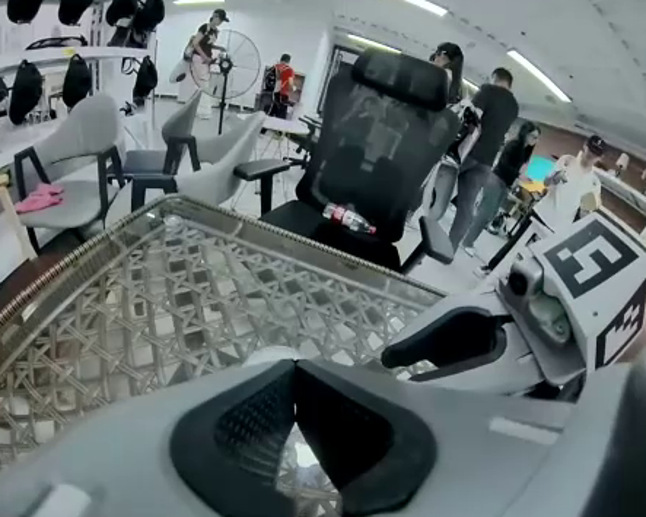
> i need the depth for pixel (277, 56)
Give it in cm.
approximately 332.5 cm
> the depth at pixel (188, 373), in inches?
approximately 7.2 in
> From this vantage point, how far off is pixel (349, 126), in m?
approximately 0.773 m
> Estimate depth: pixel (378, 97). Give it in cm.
approximately 70.2 cm
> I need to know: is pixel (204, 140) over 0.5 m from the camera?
yep
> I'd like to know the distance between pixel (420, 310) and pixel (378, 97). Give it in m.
approximately 0.761 m
